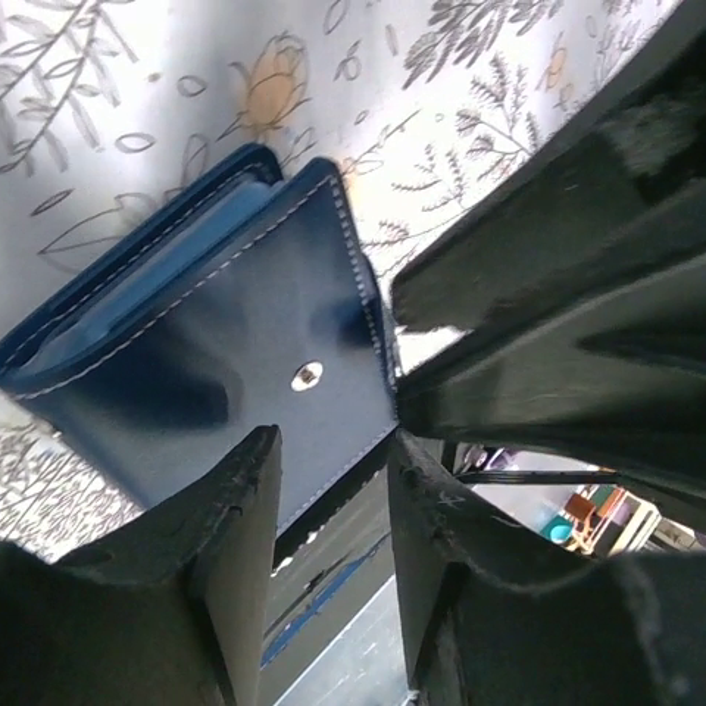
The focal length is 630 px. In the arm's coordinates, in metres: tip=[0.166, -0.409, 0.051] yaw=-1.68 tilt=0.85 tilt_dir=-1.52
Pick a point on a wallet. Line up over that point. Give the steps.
Wallet: pixel (214, 334)
Spot straight below the gripper: (264, 392)
Gap right in the image: about -0.011 m
Gap up in the image: about 0.025 m
Image right, in the arm's axes = (cos(yaw), sin(yaw)) = (cos(-1.68), sin(-1.68)) = (-0.109, -0.994)
Image up, in the arm's axes = (-sin(yaw), cos(yaw)) = (0.994, -0.109)
Move = gap right * image right + gap up * image up = -0.011 * (-0.109, -0.994) + 0.025 * (0.994, -0.109) = (0.026, 0.008) m
Goal = tip + move = (0.166, -0.409) + (0.026, 0.008) = (0.192, -0.401) m
Length of the move = sqrt(0.026^2 + 0.008^2) = 0.027 m
Lined up already (within 0.02 m)? 0.027 >= 0.02, so no
